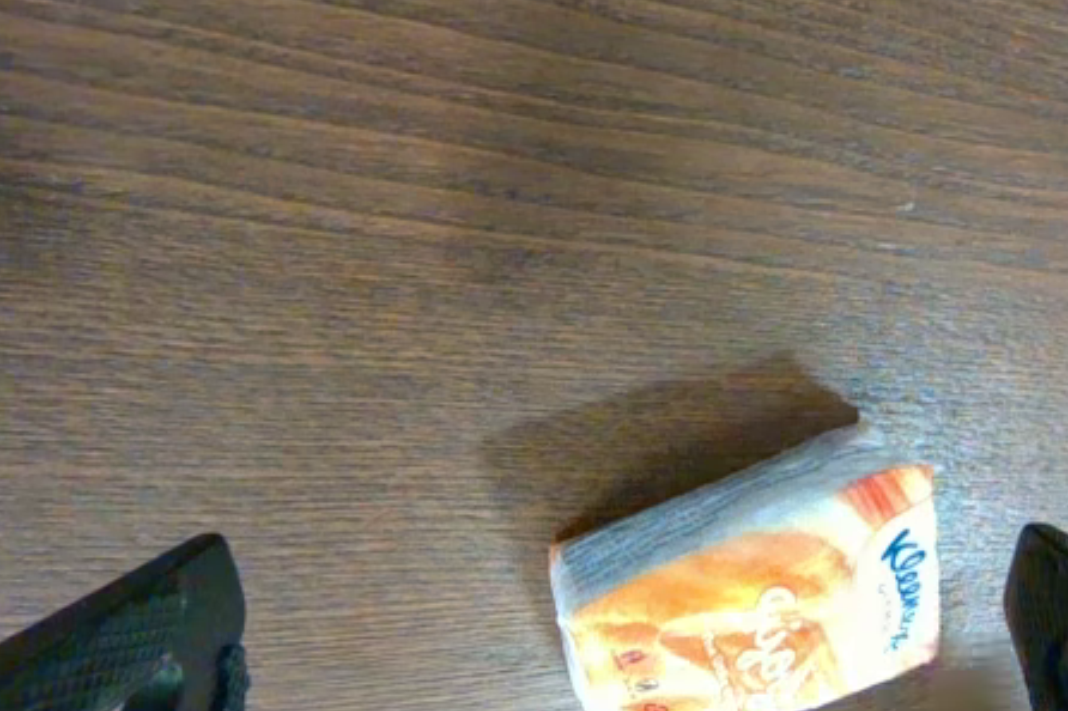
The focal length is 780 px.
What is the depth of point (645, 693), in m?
0.143
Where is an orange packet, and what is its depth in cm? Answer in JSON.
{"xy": [760, 594], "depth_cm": 14.2}
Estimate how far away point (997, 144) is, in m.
0.163
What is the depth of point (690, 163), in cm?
14.5
